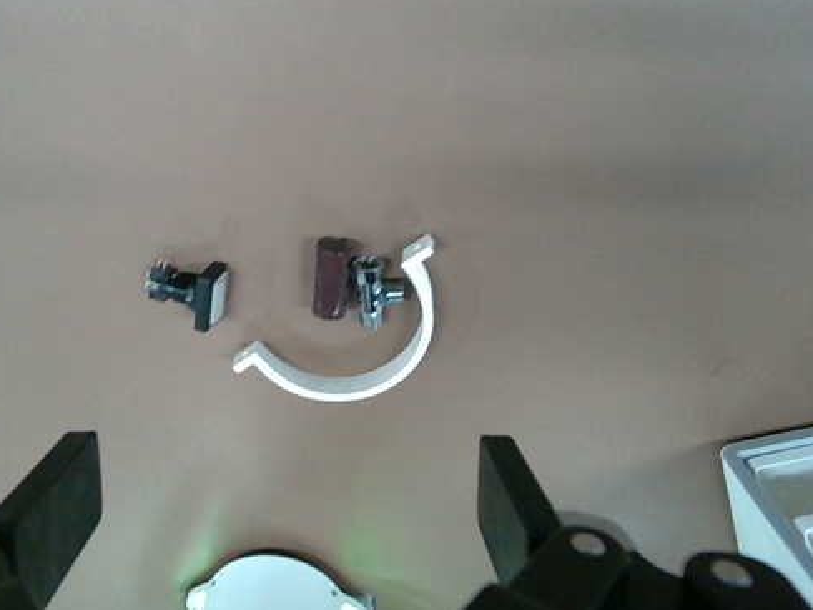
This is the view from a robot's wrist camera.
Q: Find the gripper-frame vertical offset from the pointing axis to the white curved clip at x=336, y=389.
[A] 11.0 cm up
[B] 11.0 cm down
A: [B] 11.0 cm down
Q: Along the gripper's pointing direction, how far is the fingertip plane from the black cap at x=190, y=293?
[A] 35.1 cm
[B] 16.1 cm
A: [A] 35.1 cm
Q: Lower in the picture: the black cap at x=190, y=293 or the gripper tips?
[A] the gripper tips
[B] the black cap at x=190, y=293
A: [A] the gripper tips
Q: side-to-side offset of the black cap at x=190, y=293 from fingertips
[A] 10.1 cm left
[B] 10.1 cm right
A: [A] 10.1 cm left
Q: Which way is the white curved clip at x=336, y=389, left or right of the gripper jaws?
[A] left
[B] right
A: [B] right
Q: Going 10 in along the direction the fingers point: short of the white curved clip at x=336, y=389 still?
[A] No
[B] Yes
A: [B] Yes
